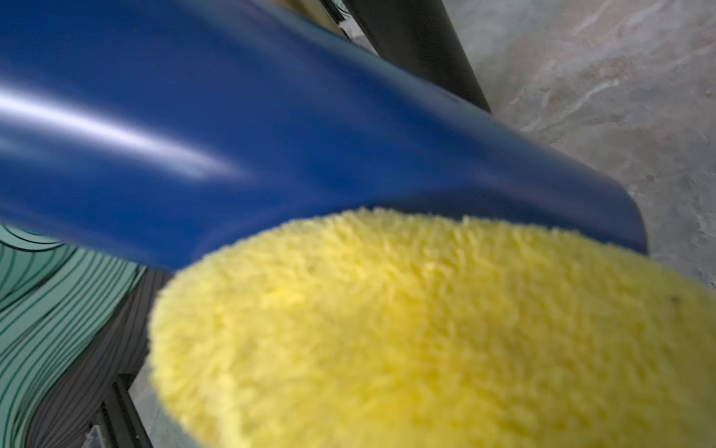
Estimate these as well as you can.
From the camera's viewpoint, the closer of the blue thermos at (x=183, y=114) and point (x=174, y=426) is the blue thermos at (x=183, y=114).
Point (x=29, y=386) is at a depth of 53.7 cm.
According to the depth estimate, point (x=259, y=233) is 6.5 cm from the camera.
